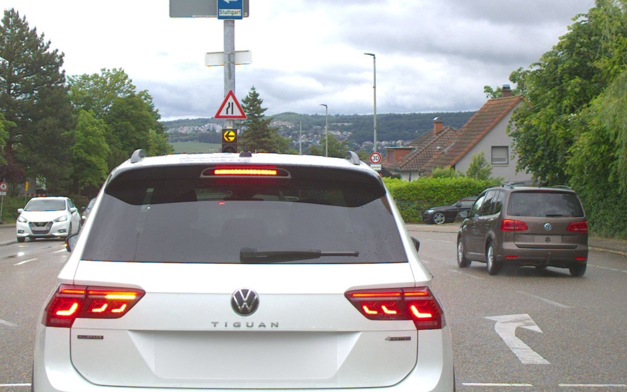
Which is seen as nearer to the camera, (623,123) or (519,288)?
(519,288)

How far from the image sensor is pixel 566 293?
21471mm

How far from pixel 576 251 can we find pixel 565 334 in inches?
373

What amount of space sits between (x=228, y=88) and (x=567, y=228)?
13103mm

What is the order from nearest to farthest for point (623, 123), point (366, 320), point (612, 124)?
point (366, 320) → point (623, 123) → point (612, 124)

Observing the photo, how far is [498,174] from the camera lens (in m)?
76.5

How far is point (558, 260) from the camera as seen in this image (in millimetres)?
24611

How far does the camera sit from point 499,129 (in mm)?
80218

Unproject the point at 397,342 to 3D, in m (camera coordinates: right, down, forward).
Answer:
(0.33, 0.57, 5.66)

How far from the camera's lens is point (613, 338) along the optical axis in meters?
14.9

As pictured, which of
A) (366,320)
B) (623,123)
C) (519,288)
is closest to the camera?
(366,320)

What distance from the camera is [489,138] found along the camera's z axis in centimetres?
8013

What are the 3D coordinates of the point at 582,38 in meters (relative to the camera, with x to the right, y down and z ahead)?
(9.03, -5.23, 48.37)

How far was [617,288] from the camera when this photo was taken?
2244 centimetres

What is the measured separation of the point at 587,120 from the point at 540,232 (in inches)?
763

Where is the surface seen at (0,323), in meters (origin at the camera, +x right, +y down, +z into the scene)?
(-3.62, 1.47, 16.52)

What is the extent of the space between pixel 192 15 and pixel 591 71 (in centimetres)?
1741

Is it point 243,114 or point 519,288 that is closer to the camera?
point 519,288

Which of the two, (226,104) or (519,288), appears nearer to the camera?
(519,288)

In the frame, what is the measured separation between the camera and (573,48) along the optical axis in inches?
1928

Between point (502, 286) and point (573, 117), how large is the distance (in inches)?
1017

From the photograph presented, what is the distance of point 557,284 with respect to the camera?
921 inches

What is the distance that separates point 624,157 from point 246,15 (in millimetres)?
12521
